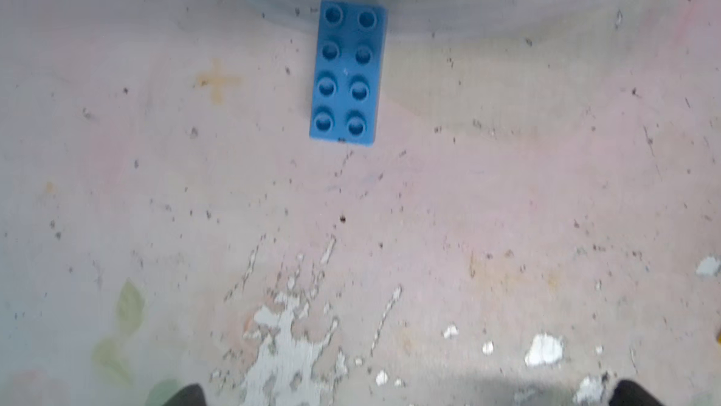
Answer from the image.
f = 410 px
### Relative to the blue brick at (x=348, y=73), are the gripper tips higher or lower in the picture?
Lower.

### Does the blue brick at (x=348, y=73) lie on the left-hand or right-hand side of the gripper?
Left.

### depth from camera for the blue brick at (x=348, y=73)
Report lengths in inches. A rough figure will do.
8 inches.

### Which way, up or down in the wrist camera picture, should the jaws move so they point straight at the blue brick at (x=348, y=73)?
Up.

